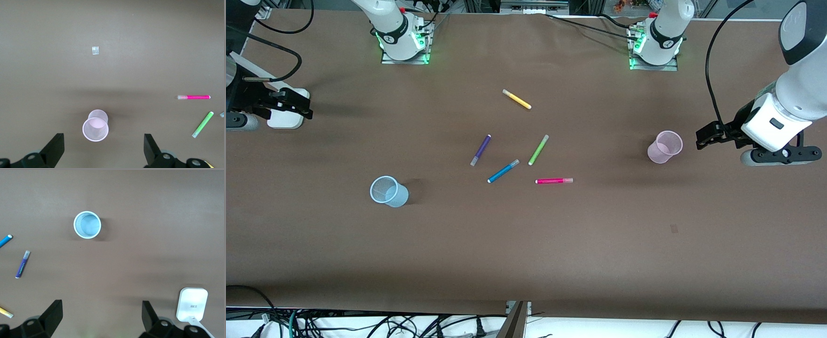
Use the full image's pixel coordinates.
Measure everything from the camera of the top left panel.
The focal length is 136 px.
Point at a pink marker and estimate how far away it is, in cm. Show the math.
Location: (193, 97)
Endpoints: (177, 97), (210, 97)
Apparent size = 210 - 177 = 33 px
Real size ≈ 13.6 cm
Depth = focal length · real size / apparent size = 136 · 13.6 / 33 = 56.0 cm
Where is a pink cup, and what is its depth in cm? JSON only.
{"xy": [95, 125], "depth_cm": 55.6}
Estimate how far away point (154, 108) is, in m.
0.559
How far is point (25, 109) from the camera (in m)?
0.558
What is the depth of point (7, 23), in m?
0.506
